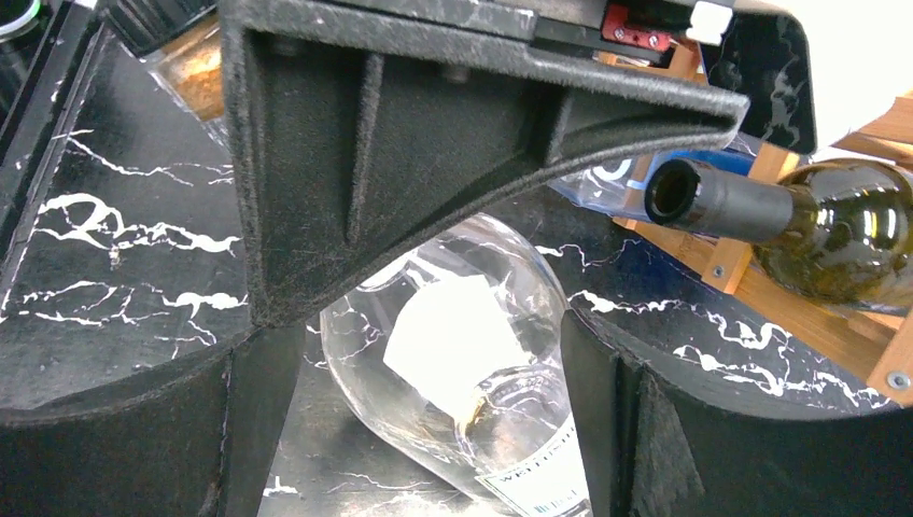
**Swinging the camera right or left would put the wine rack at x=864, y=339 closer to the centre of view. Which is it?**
Right

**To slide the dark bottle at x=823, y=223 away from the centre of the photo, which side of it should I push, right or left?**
Left

